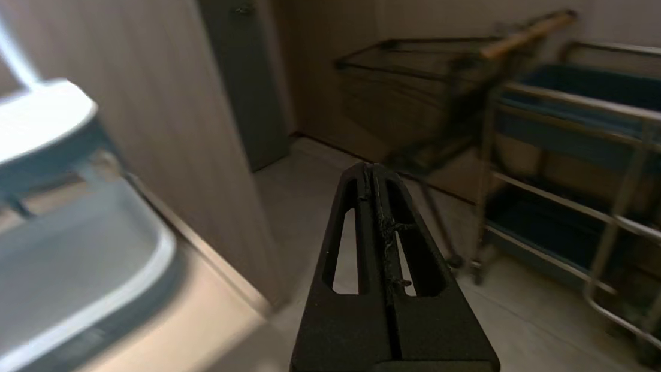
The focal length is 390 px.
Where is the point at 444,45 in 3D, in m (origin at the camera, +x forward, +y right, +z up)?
(1.579, 0.455, 0.558)

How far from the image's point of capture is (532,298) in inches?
60.32

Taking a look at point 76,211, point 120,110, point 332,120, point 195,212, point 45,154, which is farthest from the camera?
point 332,120

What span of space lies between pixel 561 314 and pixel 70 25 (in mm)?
1765

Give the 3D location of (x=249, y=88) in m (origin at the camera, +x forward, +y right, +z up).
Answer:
(2.399, -0.489, 0.582)

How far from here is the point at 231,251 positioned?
1.39 meters

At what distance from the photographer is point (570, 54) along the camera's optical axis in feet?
4.17

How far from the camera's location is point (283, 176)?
94.83 inches

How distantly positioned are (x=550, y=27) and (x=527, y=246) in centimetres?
73.9

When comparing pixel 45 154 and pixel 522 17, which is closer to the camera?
pixel 45 154

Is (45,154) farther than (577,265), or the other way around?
(577,265)

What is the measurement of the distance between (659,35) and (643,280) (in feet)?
2.47

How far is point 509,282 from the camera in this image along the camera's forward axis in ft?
5.28

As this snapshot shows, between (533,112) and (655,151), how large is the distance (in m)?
0.30

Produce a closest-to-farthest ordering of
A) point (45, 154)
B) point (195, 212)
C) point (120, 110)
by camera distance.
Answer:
point (45, 154)
point (120, 110)
point (195, 212)

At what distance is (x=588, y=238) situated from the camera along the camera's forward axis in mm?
1408

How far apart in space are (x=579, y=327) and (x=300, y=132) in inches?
77.85

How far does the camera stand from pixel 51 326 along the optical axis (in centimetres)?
55.4

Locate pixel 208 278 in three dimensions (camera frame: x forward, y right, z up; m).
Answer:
(0.593, -0.185, -0.140)

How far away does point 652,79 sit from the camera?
3.534ft

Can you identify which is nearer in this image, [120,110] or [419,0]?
[120,110]

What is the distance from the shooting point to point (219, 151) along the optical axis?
3.949ft

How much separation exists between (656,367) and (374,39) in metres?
1.66
